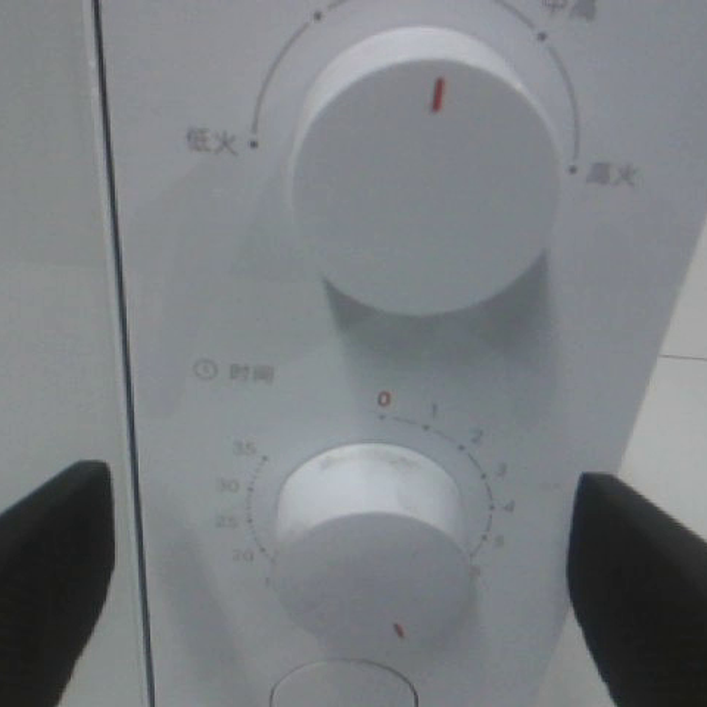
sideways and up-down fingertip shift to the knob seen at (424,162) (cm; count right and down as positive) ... (+0.9, -5.8)
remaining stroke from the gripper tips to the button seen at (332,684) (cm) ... 2.8
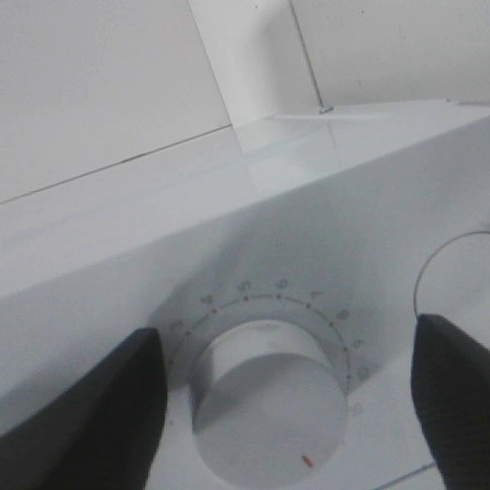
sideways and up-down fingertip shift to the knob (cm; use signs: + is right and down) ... (-0.2, +0.4)
